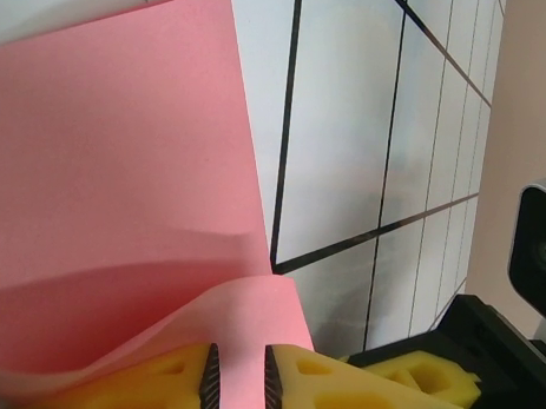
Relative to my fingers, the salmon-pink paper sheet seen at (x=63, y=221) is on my left.
